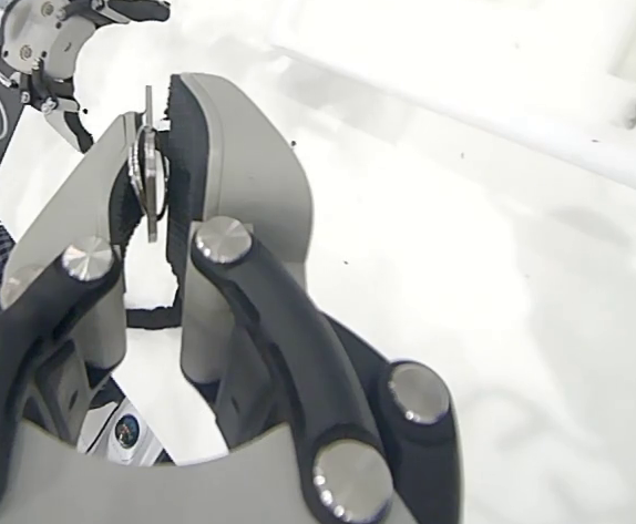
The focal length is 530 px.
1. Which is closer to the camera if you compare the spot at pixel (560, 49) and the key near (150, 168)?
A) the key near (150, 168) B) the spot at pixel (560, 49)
A
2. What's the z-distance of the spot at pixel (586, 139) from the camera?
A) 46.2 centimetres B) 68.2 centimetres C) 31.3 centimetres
C
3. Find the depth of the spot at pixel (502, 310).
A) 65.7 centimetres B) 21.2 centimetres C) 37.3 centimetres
C
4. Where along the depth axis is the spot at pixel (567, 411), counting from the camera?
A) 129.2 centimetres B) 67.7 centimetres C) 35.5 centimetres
C
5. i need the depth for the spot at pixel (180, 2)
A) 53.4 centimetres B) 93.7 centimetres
A
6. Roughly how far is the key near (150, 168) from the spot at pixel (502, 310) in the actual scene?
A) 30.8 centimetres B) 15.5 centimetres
A
